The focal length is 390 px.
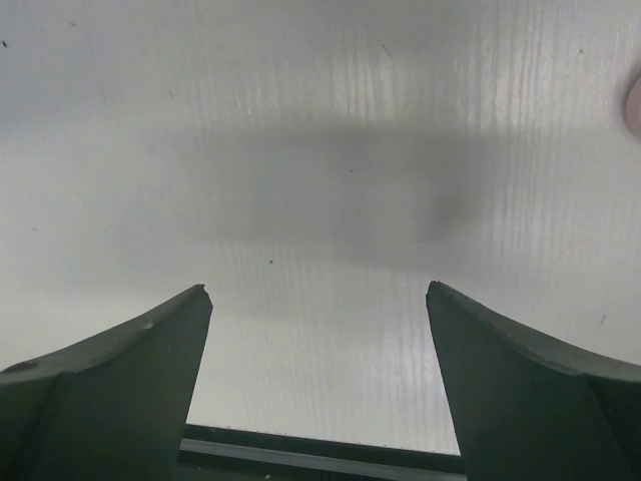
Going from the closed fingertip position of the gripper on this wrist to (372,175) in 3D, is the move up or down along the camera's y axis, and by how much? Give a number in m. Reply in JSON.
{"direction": "up", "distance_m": 0.045}

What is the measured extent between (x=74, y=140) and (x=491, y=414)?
203mm

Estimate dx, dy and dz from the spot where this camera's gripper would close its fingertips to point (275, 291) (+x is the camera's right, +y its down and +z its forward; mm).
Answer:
(-21, 6, 42)

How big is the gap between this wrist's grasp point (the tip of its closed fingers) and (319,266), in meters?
0.03

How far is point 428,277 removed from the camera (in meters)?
0.17

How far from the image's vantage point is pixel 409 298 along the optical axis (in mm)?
176

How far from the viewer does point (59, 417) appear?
2.48 inches

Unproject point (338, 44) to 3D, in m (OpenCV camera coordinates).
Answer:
(0.006, -0.073, 0.143)

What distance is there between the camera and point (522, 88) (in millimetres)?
135

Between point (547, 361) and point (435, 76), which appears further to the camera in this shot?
point (435, 76)

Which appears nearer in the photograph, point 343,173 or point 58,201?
point 343,173

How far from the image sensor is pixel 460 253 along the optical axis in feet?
0.53

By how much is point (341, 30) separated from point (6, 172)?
0.19 m

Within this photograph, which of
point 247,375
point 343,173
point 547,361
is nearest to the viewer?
point 547,361

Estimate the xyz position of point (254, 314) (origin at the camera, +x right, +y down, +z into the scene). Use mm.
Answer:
(-35, 36, 201)

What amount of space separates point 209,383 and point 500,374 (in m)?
0.18

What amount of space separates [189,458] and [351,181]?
9.01 inches

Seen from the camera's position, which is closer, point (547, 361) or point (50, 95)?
point (547, 361)

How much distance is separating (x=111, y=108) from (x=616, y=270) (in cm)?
22.2

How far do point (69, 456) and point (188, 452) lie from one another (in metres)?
0.23

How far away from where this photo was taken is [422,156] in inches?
5.96

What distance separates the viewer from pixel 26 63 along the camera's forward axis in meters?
0.17

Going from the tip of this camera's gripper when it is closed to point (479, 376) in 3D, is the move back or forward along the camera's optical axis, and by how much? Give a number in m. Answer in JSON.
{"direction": "back", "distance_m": 0.048}

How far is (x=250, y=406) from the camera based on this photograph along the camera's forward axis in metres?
0.23

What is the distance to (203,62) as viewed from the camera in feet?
0.51

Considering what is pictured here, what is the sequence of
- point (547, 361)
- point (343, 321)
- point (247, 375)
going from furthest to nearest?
point (247, 375) → point (343, 321) → point (547, 361)

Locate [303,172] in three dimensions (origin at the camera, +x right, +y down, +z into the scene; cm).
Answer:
(-0.8, -3.0, 16.5)
